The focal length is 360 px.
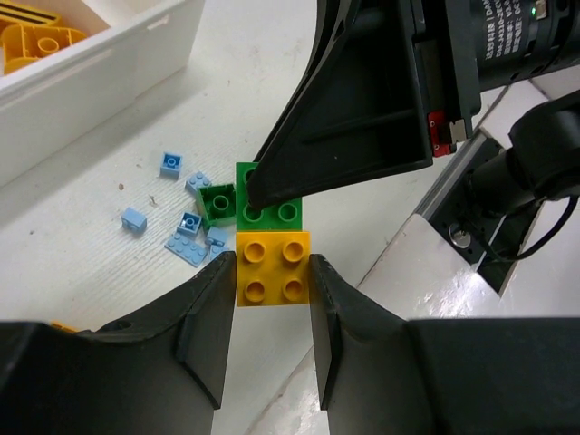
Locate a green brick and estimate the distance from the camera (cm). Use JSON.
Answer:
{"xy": [270, 211], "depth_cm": 16.9}

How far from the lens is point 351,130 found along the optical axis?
153 mm

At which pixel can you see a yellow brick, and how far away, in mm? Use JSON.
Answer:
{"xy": [272, 267], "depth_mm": 150}

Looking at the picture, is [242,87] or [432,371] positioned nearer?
[432,371]

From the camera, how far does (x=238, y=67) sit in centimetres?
38.0

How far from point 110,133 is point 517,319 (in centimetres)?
33.3

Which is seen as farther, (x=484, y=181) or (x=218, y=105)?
(x=484, y=181)

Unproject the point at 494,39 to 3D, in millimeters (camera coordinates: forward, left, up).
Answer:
(153, -88, 80)

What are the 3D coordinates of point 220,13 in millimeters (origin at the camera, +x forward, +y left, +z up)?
(400, 81, 239)

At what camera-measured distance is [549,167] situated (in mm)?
320

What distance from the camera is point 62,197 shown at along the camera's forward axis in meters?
0.270

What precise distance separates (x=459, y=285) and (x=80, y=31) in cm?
42.4

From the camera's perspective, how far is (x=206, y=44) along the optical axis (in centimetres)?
37.5

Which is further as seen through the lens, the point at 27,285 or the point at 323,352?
the point at 27,285

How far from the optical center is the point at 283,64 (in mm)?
405

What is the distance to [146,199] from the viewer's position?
0.960ft

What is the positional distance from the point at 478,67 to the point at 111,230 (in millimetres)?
264

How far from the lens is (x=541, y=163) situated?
325 millimetres

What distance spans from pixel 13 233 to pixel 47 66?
0.122 meters
